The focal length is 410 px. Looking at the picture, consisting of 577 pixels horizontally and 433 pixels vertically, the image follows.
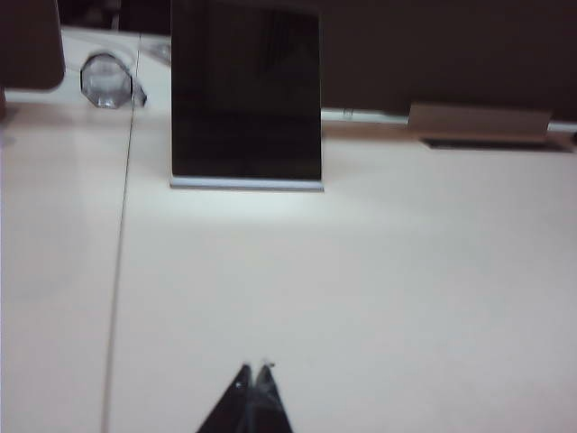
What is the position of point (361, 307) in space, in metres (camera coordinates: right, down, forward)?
(0.057, 0.076, 0.348)

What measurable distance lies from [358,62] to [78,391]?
67.9 cm

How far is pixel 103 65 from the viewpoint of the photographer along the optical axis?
64.4 cm

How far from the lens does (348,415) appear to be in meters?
0.261

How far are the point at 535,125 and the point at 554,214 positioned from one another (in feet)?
1.355

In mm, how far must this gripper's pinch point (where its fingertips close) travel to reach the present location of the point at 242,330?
201

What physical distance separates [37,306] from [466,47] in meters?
0.803

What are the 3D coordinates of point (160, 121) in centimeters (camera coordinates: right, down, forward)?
(-21.2, -15.2, 64.3)

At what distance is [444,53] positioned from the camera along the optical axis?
776mm

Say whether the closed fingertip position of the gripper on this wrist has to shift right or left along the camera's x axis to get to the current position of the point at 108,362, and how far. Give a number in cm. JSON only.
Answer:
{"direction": "left", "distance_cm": 11.1}

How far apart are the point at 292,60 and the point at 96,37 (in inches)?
30.38

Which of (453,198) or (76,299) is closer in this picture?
(76,299)

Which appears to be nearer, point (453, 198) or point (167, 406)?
point (167, 406)

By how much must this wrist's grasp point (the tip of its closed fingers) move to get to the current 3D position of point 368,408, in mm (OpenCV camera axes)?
(59, 80, 153)

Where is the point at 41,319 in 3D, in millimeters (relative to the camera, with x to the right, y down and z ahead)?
(-178, 71, 288)

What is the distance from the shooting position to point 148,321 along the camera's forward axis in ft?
0.990

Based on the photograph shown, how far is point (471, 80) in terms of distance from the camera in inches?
32.55

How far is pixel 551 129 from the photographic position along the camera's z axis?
3.130 feet

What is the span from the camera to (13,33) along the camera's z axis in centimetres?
55.2

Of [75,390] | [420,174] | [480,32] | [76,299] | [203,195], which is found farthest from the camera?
[480,32]

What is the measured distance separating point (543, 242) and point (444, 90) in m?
0.439

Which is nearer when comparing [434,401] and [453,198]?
[434,401]

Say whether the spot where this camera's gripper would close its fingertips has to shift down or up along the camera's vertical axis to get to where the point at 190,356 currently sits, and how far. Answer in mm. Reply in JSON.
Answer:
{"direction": "down", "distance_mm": 51}

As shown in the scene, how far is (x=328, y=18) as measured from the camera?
68.6 cm

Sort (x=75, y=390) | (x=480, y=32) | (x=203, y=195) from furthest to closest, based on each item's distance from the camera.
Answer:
(x=480, y=32) → (x=203, y=195) → (x=75, y=390)

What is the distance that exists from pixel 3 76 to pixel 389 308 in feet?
2.001

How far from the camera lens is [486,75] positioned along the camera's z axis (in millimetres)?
827
